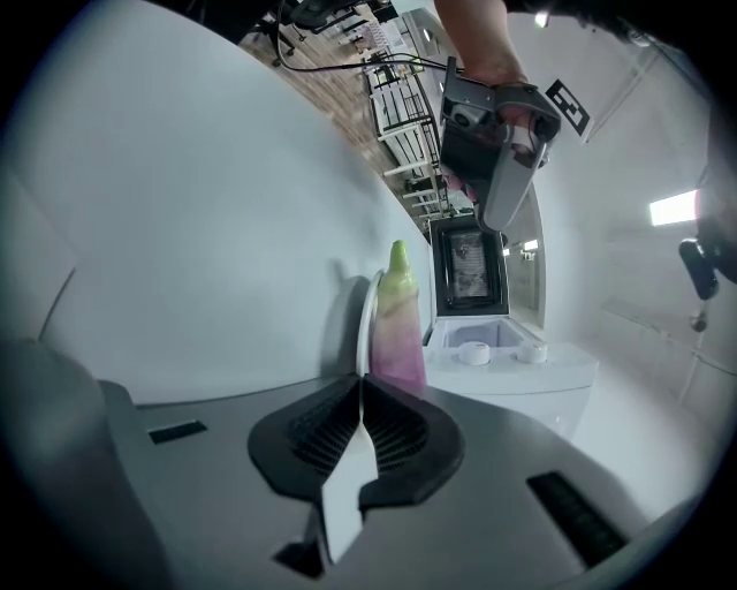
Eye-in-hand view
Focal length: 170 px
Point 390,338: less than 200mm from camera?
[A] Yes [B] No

A

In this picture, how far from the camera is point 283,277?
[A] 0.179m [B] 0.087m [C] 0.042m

B

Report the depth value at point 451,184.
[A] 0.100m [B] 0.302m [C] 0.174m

C

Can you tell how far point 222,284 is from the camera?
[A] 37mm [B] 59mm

B

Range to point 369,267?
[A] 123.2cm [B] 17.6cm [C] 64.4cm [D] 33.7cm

B

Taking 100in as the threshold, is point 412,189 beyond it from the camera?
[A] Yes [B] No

A

